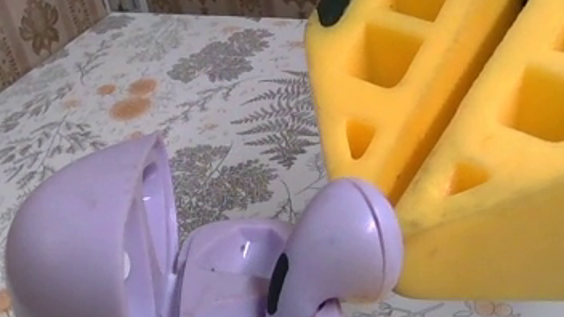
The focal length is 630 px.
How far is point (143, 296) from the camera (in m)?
0.068
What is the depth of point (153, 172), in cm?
7.9
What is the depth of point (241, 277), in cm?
8.0
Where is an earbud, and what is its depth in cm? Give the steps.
Position in the image: (345, 244)
Endpoints: (270, 289), (395, 217)
Apparent size = √((395 - 270)² + (289 - 217)²) = 144 px
Physical size ≈ 1.7 cm
Distance = focal length × physical size / apparent size = 630 × 1.7 / 144 = 7.4 cm
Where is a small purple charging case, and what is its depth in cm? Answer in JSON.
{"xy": [124, 311], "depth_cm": 6.4}
